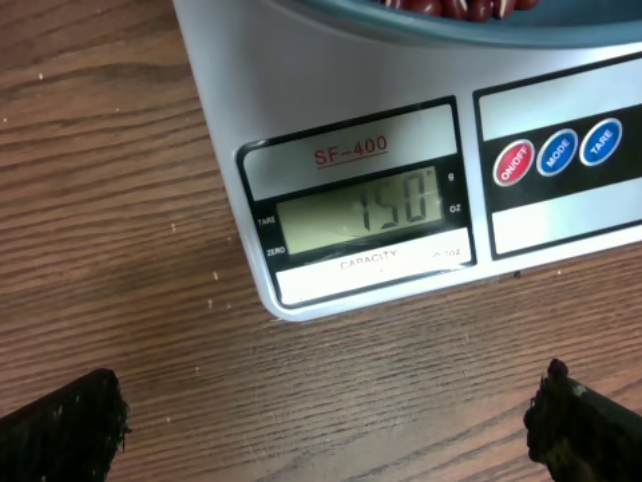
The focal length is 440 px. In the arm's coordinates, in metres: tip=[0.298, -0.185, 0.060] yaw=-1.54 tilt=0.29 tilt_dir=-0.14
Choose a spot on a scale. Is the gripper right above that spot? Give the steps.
Scale: pixel (435, 168)
Where the gripper would land: (326, 314)
Error right in the image: about 0.035 m
Error up in the image: about 0.050 m
Image right, in the arm's axes = (cos(yaw), sin(yaw)) = (cos(-1.54), sin(-1.54)) = (0.031, -1.000)
Image up, in the arm's axes = (-sin(yaw), cos(yaw)) = (1.000, 0.031)
Move = error right * image right + error up * image up = 0.035 * (0.031, -1.000) + 0.050 * (1.000, 0.031) = (0.051, -0.033) m
New position = tip + move = (0.298, -0.185) + (0.051, -0.033) = (0.349, -0.218) m
Length of the move = sqrt(0.051^2 + (-0.033)^2) = 0.061 m
Lined up (within 0.02 m)? 0.061 >= 0.02, so no
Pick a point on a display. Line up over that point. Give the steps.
Display: pixel (387, 205)
Where the gripper would land: (326, 314)
Error right in the image: about 0.020 m
Error up in the image: about 0.038 m
Image right, in the arm's axes = (cos(yaw), sin(yaw)) = (cos(-1.54), sin(-1.54)) = (0.031, -1.000)
Image up, in the arm's axes = (-sin(yaw), cos(yaw)) = (1.000, 0.031)
Move = error right * image right + error up * image up = 0.020 * (0.031, -1.000) + 0.038 * (1.000, 0.031) = (0.039, -0.019) m
New position = tip + move = (0.298, -0.185) + (0.039, -0.019) = (0.337, -0.204) m
Length of the move = sqrt(0.039^2 + (-0.019)^2) = 0.043 m
Lined up before the move (within 0.02 m)? 0.043 >= 0.02, so no
